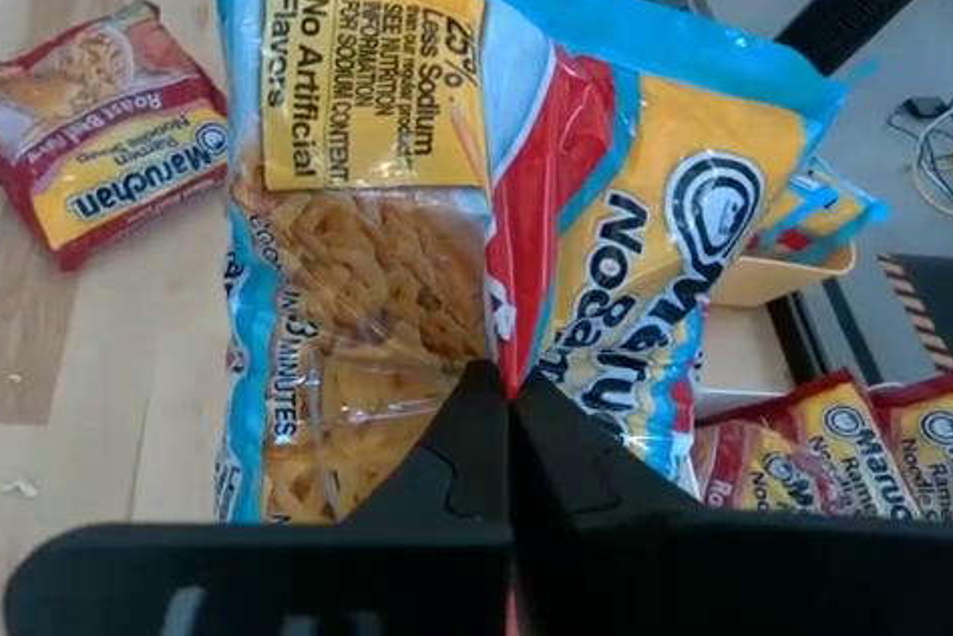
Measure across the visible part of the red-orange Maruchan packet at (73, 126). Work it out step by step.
Actual size ≈ 12.5 cm
Edge pixels: (1, 182), (179, 47)
Size in pixels = √((179 - 1)² + (182 - 47)²) = 223 px
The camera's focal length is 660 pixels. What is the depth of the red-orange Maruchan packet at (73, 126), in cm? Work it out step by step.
Distance from the camera = focal length · actual size / size in pixels = 660 · 12.5 / 223 = 37.0 cm
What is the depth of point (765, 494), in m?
0.34
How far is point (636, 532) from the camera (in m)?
0.05
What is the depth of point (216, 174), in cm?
38.8
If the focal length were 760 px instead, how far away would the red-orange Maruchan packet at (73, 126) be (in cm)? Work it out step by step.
Distance from the camera = focal length · actual size / size in pixels = 760 · 12.5 / 223 = 42.6 cm
